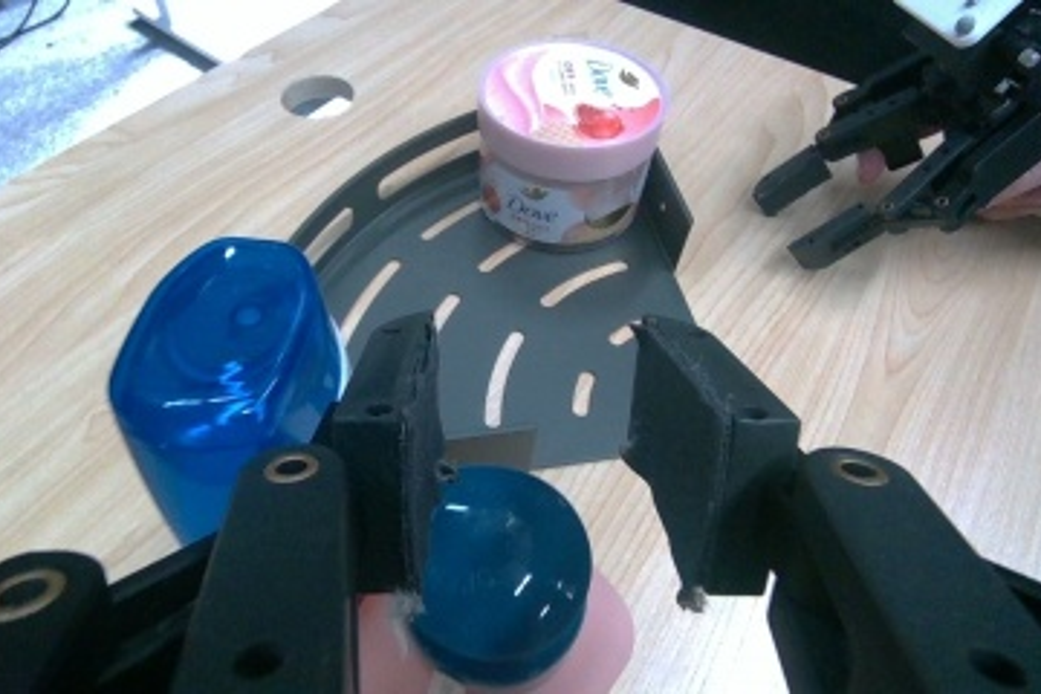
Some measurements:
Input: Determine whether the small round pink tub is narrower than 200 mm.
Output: Yes.
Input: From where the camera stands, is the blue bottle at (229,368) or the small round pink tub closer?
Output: blue bottle
